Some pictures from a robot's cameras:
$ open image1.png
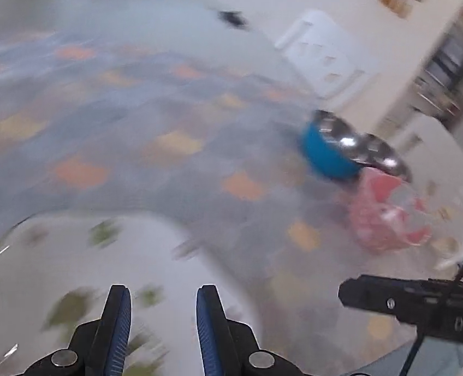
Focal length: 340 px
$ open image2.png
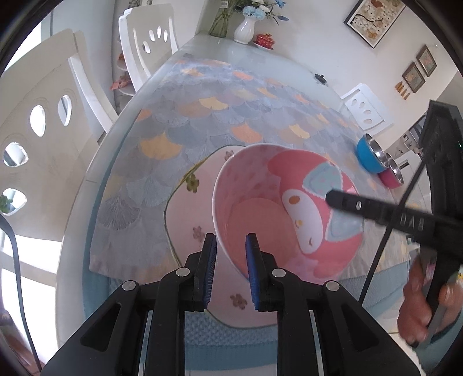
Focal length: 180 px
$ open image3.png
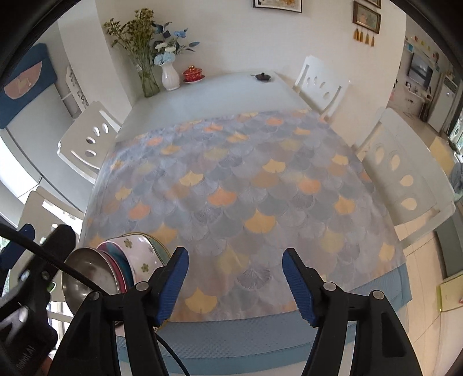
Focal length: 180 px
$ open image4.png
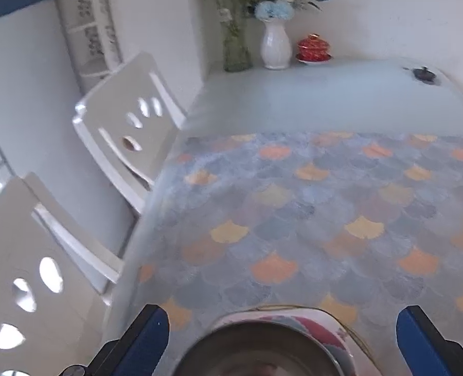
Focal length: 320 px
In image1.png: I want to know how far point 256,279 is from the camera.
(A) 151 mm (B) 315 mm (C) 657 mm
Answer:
B
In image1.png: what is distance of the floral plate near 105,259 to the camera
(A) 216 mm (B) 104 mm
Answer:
A
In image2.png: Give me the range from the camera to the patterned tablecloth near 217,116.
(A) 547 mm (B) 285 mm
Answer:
B
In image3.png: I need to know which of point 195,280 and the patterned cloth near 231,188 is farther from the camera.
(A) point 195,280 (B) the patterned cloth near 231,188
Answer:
B
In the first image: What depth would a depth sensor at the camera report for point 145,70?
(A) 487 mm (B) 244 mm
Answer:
A
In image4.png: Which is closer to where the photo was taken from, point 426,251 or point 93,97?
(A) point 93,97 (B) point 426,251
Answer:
B
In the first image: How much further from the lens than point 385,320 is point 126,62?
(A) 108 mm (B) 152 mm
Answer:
A
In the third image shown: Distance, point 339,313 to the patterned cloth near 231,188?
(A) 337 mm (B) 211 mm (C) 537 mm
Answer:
A
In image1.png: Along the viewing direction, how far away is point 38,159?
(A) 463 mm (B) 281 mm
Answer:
B
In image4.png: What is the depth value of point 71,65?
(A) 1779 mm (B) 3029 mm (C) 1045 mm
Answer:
C
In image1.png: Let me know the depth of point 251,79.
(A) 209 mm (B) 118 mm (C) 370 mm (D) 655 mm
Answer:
D
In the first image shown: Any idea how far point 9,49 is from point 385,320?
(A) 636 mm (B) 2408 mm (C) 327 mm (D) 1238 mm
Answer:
A
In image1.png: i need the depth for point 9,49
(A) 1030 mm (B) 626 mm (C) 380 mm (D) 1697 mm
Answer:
C
